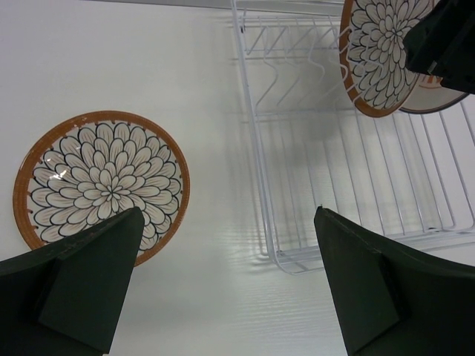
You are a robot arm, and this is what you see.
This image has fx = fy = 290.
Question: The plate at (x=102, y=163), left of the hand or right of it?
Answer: Left

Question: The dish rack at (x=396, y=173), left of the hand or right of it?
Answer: Right

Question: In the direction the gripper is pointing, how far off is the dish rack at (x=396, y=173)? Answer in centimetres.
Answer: Approximately 20.5cm

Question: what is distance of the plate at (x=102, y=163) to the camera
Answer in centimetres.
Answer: Approximately 38.3cm

